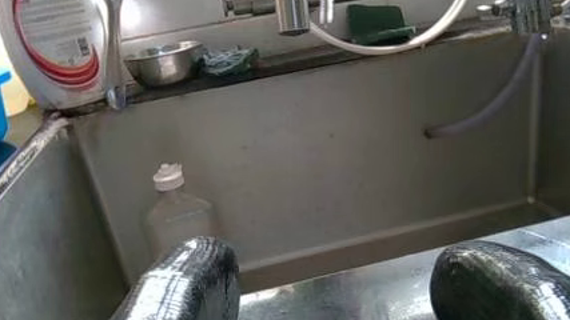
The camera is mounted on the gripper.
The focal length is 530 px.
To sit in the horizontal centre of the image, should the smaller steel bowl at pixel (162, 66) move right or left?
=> right
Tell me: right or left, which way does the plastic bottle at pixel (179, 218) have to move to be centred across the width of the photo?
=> right
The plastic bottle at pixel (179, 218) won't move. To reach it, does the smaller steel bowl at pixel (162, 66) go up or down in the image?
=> down
